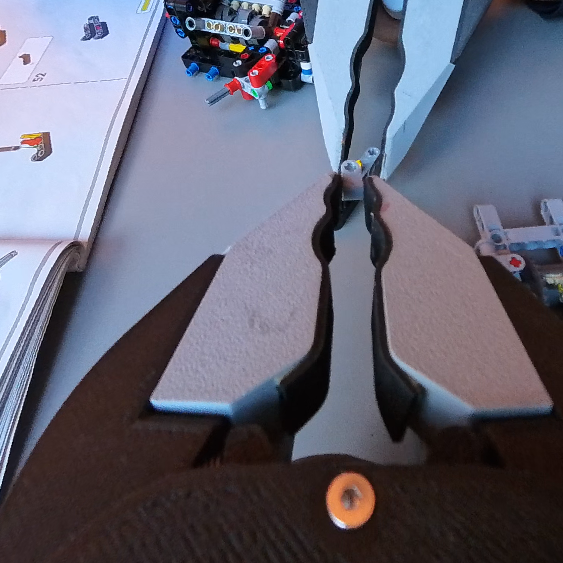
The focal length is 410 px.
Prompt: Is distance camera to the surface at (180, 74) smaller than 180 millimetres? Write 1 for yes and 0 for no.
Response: 0

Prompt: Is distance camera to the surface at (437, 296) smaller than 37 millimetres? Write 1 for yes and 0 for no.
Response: 0

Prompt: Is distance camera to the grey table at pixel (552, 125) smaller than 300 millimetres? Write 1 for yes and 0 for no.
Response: 1

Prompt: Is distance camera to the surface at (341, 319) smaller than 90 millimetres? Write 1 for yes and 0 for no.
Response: 0

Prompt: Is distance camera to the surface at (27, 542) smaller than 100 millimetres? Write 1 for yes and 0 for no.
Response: 1

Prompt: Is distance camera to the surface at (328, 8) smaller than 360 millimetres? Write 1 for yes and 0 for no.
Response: 1

